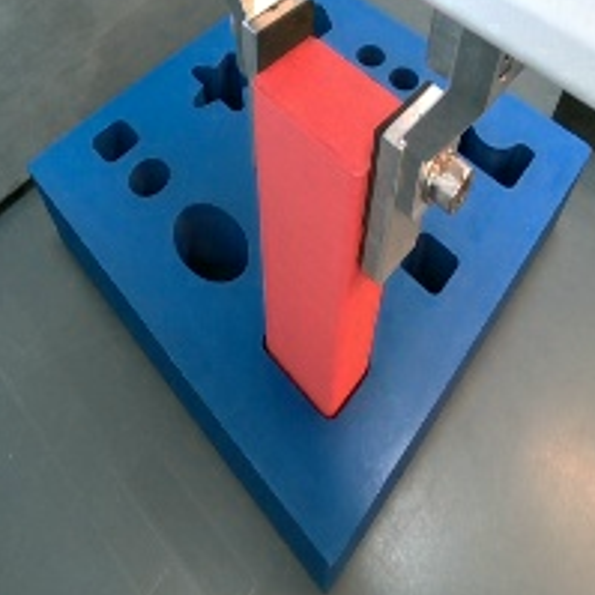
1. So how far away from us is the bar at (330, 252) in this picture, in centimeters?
Estimated at 14 cm.
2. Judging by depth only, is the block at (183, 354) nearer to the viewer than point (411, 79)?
Yes
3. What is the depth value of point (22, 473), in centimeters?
Roughly 23 cm.
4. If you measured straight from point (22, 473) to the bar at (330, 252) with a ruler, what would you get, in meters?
About 0.19 m apart.
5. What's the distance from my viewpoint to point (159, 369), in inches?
About 10 in from the camera.
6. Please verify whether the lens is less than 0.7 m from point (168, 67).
Yes
